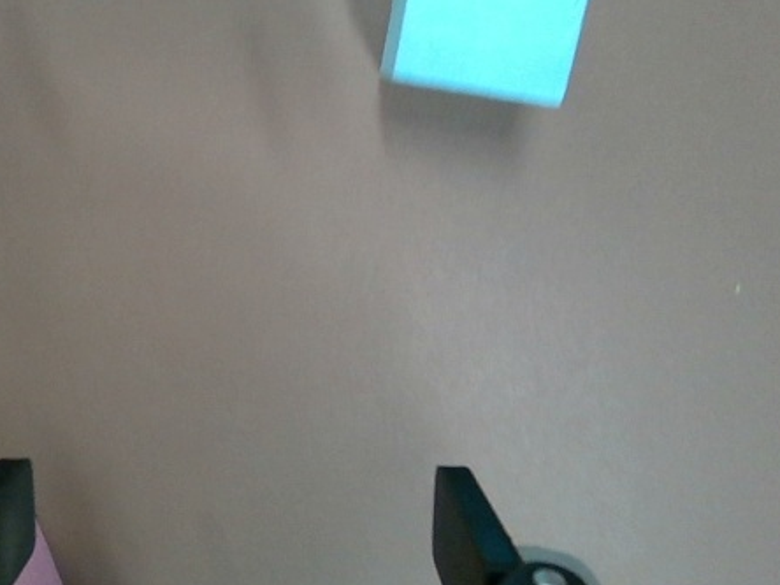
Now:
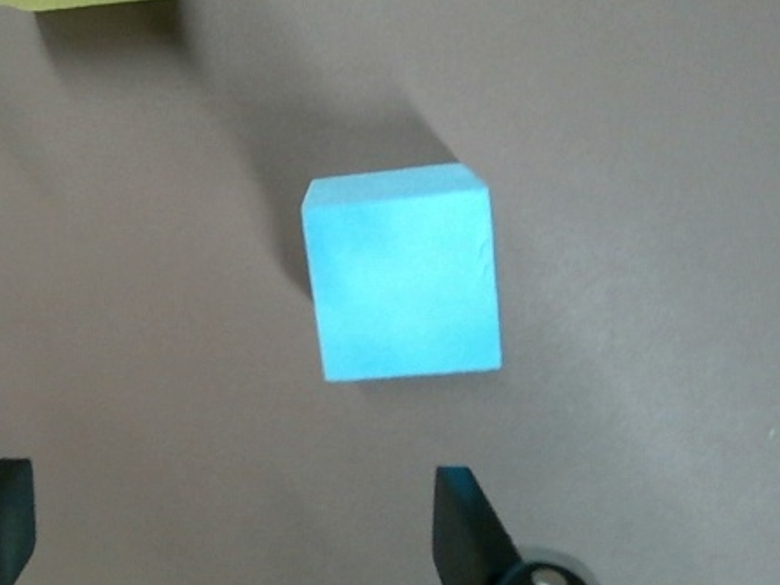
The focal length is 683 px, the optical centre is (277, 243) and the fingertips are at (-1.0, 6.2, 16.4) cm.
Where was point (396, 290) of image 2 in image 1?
out of view
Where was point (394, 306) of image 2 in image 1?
[482, 13]
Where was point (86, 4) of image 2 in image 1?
out of view
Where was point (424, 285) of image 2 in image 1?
out of view
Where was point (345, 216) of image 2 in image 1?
out of view
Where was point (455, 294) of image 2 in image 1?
[543, 15]
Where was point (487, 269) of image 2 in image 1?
out of view
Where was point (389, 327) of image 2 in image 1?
[470, 34]
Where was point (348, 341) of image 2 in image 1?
[427, 40]
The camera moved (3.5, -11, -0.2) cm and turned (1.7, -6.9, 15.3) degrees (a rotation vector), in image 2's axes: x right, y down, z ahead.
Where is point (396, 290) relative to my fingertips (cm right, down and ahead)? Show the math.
Match in image 1: out of view, so can't triangulate
Estimated depth ≈ 22.3 cm
Right of the camera = (x - centre x) × depth / focal length = (396 - 277) × 22.3 / 683 = 3.9 cm
Down from the camera = (y - centre y) × depth / focal length = (290 - 243) × 22.3 / 683 = 1.5 cm
Offset = (right, down, depth) - fingertips = (3.9, 1.5, 22.3) - (-1.0, 6.2, 16.4) = (4.9, -4.7, 5.9) cm
Would the fingertips close on that exact spot? no
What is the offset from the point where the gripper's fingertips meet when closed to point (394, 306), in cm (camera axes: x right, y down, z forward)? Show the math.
Match in image 1: (482, 13)
Lens distortion: small
Without the rotation = (482, 13) rotated by (-1.7, 6.9, -15.3) degrees = (503, -31)
Shift in y = -31 - 306 = -337 px
Pixels from centre = -31 - 243 = -274 px
Depth = (focal length × move down - pixels from centre × move ahead) / shift = (683 × (-11) - (-274) × (-0.2)) / (-337) = (-7513 - 54.8) / (-337) = -7567.8 / (-337) = 22.5 cm
Right of the camera = (x - centre x) × depth / focal length = (394 - 277) × 22.5 / 683 = 3.9 cm
Down from the camera = (y - centre y) × depth / focal length = (306 - 243) × 22.5 / 683 = 2.1 cm
Offset = (right, down, depth) - fingertips = (3.9, 2.1, 22.5) - (-1.0, 6.2, 16.4) = (4.9, -4.1, 6.1) cm
Would the fingertips close on that exact spot? no
